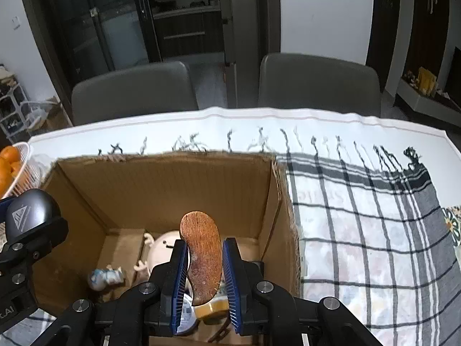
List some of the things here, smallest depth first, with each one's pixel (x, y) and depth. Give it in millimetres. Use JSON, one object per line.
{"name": "yellow tape roll", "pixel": [219, 306], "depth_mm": 187}
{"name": "small blue white figurine", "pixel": [99, 279], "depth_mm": 229}
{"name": "beige plush toy", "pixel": [160, 251], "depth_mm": 241}
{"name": "gray chair", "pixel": [287, 81], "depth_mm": 466}
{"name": "gray chair", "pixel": [155, 87], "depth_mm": 489}

